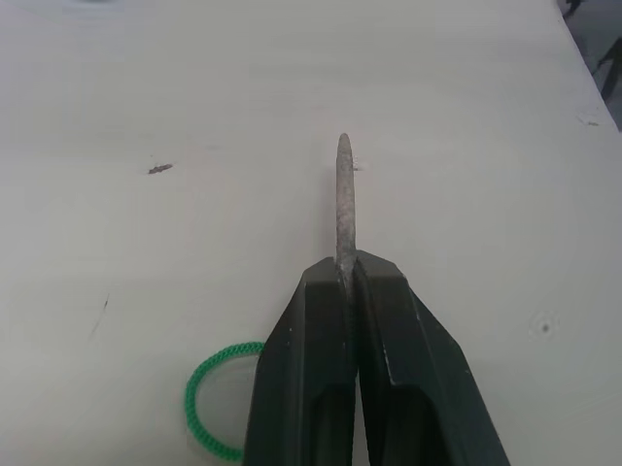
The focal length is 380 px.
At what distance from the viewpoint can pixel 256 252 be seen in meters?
0.110

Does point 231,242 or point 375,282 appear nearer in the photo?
point 375,282

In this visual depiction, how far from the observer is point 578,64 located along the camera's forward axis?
0.539ft

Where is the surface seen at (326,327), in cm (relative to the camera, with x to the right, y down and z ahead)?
(0.3, 1.7, 6.7)

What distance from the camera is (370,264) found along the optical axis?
8.4 cm

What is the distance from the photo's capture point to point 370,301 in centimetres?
7.1

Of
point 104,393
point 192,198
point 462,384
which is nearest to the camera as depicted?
point 462,384

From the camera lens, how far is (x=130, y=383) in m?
0.091

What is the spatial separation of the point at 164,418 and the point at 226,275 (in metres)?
0.038

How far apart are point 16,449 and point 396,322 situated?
8.6cm

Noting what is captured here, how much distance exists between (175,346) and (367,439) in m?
0.053

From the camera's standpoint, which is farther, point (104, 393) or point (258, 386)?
point (104, 393)

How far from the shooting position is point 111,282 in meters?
0.105

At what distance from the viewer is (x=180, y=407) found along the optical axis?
0.088 metres

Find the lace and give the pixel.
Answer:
[190, 398]

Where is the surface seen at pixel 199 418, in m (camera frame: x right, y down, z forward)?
(-0.025, 0.043, 0.086)

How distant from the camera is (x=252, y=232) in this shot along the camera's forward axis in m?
0.113

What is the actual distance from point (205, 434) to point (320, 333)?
0.040 metres
